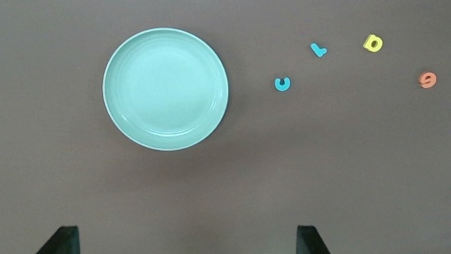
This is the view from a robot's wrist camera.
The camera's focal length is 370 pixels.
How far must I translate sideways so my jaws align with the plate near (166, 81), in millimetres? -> left: 65 millimetres
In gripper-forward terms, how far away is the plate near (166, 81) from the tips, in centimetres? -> 43.8 centimetres
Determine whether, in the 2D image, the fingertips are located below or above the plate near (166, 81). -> below
